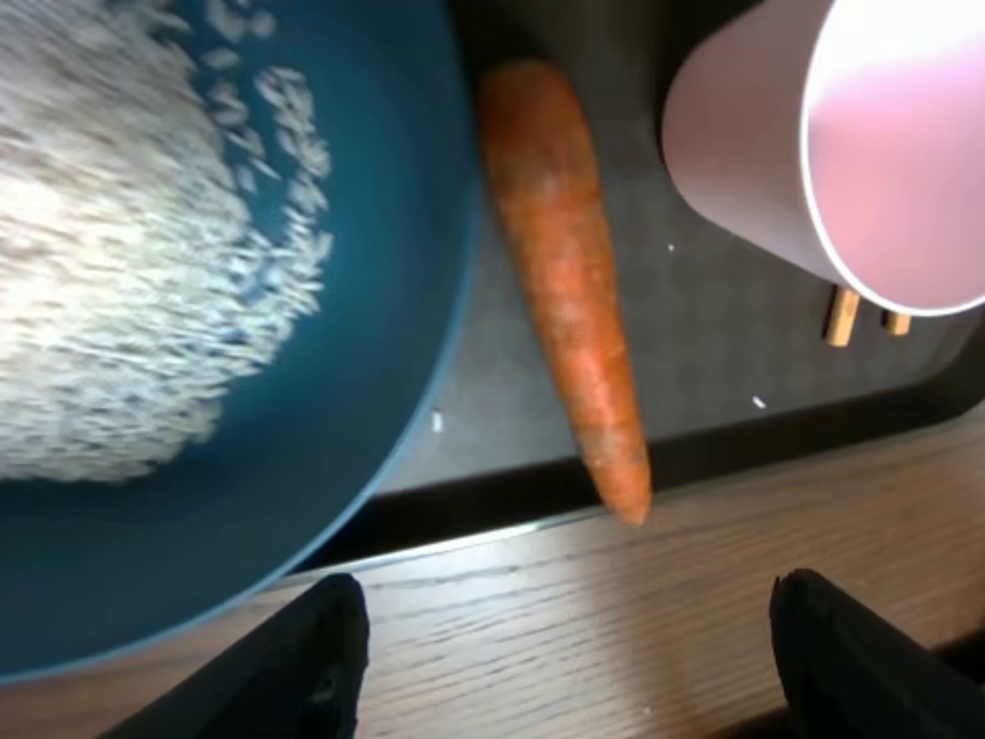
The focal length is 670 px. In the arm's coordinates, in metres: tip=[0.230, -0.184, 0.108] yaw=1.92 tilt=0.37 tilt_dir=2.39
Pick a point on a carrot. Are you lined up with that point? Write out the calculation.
Carrot: at (540, 163)
Going straight down, the gripper lands at: (443, 377)
Gap right in the image ~ 0.022 m
Gap up in the image ~ 0.061 m
Image right, in the arm's axes = (cos(yaw), sin(yaw)) = (cos(1.92), sin(1.92)) = (-0.342, 0.940)
Image up, in the arm's axes = (-sin(yaw), cos(yaw)) = (-0.940, -0.342)
Move = gap right * image right + gap up * image up = 0.022 * (-0.342, 0.940) + 0.061 * (-0.940, -0.342) = (-0.065, 0.000) m
Goal = tip + move = (0.230, -0.184) + (-0.065, 0.000) = (0.165, -0.184) m
Distance to move = sqrt((-0.065)**2 + 0.000**2) = 0.065 m
Lined up (within 0.02 m)? 0.065 >= 0.02, so no
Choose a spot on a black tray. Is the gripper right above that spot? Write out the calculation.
Black tray: at (733, 356)
Going straight down, the gripper lands at: (443, 377)
Gap right in the image ~ 0.098 m
Gap up in the image ~ 0.000 m
Image right, in the arm's axes = (cos(yaw), sin(yaw)) = (cos(1.92), sin(1.92)) = (-0.342, 0.940)
Image up, in the arm's axes = (-sin(yaw), cos(yaw)) = (-0.940, -0.342)
Move = gap right * image right + gap up * image up = 0.098 * (-0.342, 0.940) + 0.000 * (-0.940, -0.342) = (-0.034, 0.092) m
Goal = tip + move = (0.230, -0.184) + (-0.034, 0.092) = (0.196, -0.092) m
Distance to move = sqrt((-0.034)**2 + 0.092**2) = 0.098 m
Lined up (within 0.02 m)? 0.098 >= 0.02, so no
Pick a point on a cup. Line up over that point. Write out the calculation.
Cup: at (887, 126)
Going straight down, the gripper lands at: (443, 377)
Gap right in the image ~ 0.113 m
Gap up in the image ~ 0.072 m
Image right, in the arm's axes = (cos(yaw), sin(yaw)) = (cos(1.92), sin(1.92)) = (-0.342, 0.940)
Image up, in the arm's axes = (-sin(yaw), cos(yaw)) = (-0.940, -0.342)
Move = gap right * image right + gap up * image up = 0.113 * (-0.342, 0.940) + 0.072 * (-0.940, -0.342) = (-0.106, 0.082) m
Goal = tip + move = (0.230, -0.184) + (-0.106, 0.082) = (0.124, -0.102) m
Distance to move = sqrt((-0.106)**2 + 0.082**2) = 0.134 m
Already lined up (within 0.02 m)? 0.134 >= 0.02, so no
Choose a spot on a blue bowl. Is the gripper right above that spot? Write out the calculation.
Blue bowl: at (62, 571)
Going straight down, the gripper lands at: (443, 377)
Gap right in the image ~ -0.095 m
Gap up in the image ~ -0.033 m
Image right, in the arm's axes = (cos(yaw), sin(yaw)) = (cos(1.92), sin(1.92)) = (-0.342, 0.940)
Image up, in the arm's axes = (-sin(yaw), cos(yaw)) = (-0.940, -0.342)
Move = gap right * image right + gap up * image up = -0.095 * (-0.342, 0.940) + (-0.033) * (-0.940, -0.342) = (0.064, -0.078) m
Goal = tip + move = (0.230, -0.184) + (0.064, -0.078) = (0.294, -0.262) m
Distance to move = sqrt(0.064**2 + (-0.078)**2) = 0.101 m
Lined up (within 0.02 m)? 0.101 >= 0.02, so no
